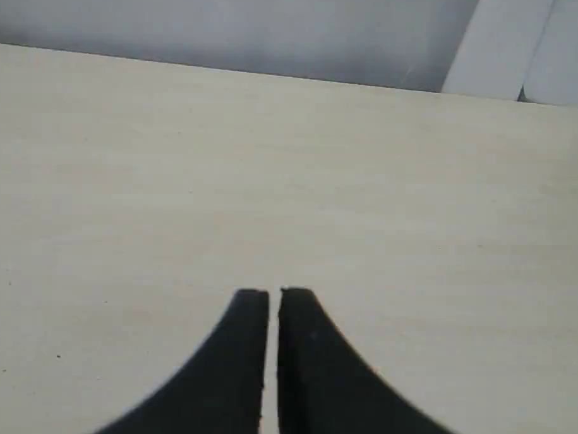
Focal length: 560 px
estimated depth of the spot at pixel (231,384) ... 3 inches
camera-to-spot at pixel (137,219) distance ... 16 inches
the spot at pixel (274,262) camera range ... 16 inches
